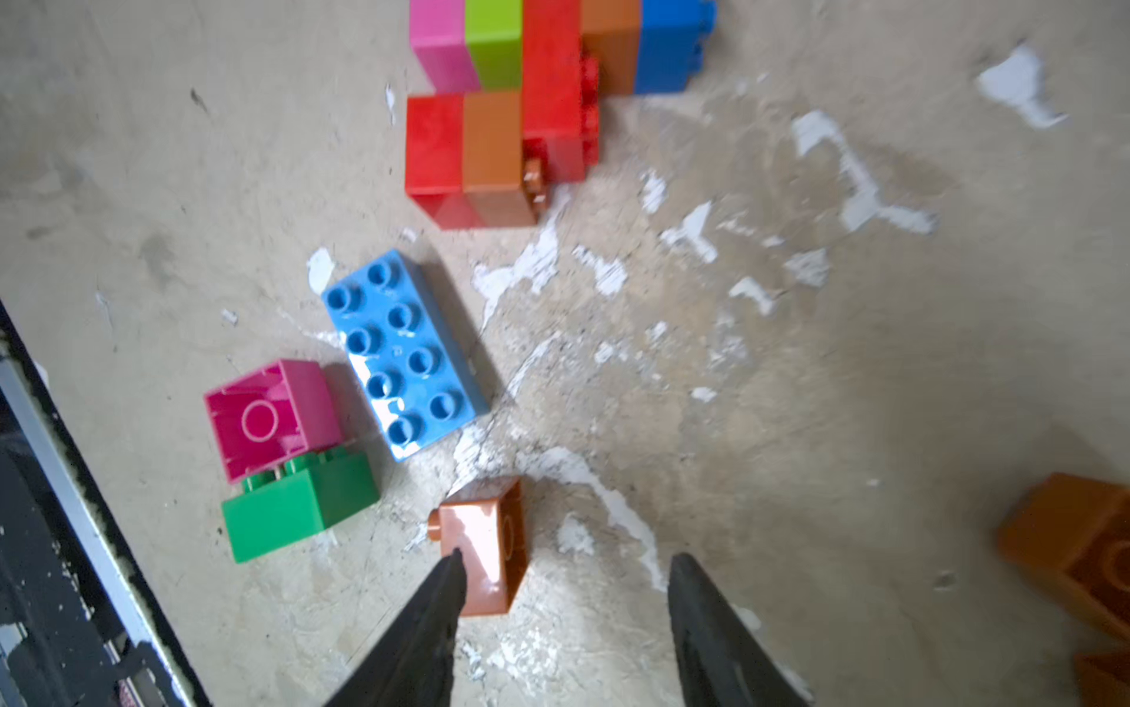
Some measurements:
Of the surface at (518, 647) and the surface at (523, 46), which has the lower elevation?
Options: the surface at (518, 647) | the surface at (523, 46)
the surface at (518, 647)

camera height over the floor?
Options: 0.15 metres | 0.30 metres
0.15 metres

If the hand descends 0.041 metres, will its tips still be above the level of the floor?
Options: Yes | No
Yes

